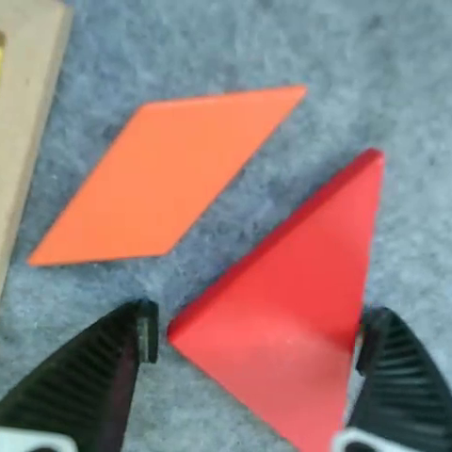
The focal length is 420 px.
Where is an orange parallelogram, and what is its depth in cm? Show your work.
Location: (166, 180)
Edge pixels: (120, 134), (206, 209)
Apparent span = sqrt((206 - 120)^2 + (209 - 134)^2) = 114 px
True span ≈ 2.5 cm
Depth = focal length * true span / apparent span = 420 * 2.5 / 114 = 9.2 cm
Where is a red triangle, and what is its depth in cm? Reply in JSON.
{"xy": [297, 301], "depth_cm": 10.5}
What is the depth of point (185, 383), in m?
0.12
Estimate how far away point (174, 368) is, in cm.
12.3
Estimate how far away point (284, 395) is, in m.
0.12
